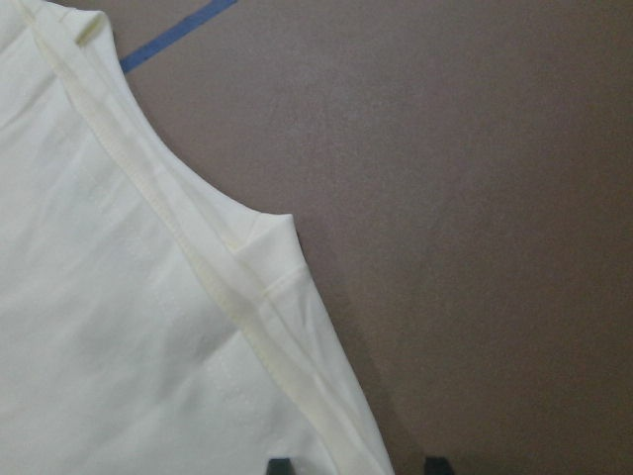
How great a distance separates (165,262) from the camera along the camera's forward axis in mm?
189

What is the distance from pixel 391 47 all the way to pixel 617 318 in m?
0.145

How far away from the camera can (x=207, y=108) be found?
21.8 cm

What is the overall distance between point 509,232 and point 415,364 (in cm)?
6.2

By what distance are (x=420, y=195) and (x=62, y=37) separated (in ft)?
0.705

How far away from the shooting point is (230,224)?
7.57 inches

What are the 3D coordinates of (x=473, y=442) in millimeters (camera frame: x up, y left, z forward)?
(-68, -51, 151)

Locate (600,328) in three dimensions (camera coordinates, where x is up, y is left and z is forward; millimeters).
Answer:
(-32, -97, 157)

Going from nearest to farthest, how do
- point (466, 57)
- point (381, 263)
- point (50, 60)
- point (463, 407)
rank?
1. point (463, 407)
2. point (381, 263)
3. point (466, 57)
4. point (50, 60)

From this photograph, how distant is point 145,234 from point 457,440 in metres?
0.145

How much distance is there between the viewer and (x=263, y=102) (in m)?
0.214

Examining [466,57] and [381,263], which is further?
[466,57]

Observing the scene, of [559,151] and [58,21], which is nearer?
[559,151]

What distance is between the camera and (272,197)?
0.196 m

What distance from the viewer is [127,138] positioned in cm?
21.6

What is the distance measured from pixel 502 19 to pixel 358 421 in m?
0.184

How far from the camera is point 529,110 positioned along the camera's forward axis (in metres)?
0.189

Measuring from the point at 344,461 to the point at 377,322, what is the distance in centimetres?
4.8

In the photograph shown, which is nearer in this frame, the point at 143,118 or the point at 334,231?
the point at 334,231

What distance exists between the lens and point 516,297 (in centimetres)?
16.5

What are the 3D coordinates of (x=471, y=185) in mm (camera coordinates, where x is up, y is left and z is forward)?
(20, -61, 183)

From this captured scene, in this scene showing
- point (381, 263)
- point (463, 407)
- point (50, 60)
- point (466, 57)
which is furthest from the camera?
point (50, 60)

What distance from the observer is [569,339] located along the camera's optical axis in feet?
0.515
